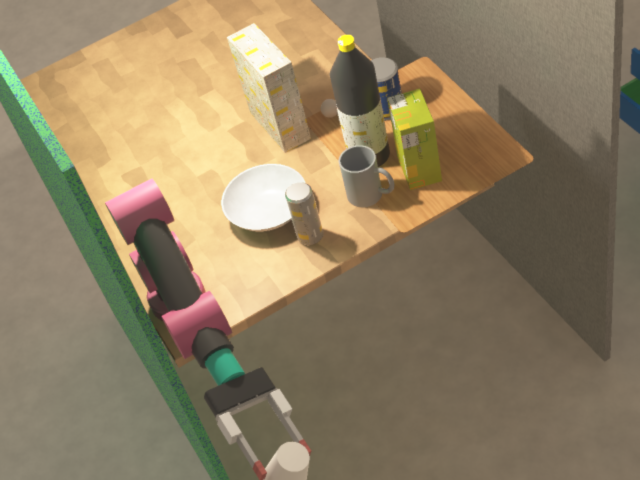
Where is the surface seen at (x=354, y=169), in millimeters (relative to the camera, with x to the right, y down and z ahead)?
(69, -142, 2283)

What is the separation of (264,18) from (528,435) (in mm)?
1247

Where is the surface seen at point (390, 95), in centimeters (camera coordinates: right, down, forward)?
(14.7, -30.2, 237.4)

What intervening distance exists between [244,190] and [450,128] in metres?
0.449

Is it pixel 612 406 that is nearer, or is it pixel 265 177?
pixel 265 177

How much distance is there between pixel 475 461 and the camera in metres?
2.897

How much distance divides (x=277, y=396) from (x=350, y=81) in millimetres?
644

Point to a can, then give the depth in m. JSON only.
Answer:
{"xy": [304, 213], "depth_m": 2.156}

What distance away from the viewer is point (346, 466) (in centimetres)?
295.3

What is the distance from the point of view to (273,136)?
2.423m

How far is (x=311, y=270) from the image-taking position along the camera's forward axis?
219.2 cm

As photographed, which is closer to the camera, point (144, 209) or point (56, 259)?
point (144, 209)

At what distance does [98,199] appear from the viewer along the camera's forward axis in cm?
241.8

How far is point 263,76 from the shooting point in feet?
7.357

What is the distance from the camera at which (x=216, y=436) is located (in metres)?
3.079

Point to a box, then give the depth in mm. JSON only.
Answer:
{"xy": [415, 139], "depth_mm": 2174}

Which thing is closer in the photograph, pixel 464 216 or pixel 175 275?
pixel 175 275

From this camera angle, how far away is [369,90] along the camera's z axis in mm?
2180

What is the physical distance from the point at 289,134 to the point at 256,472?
83.6 cm
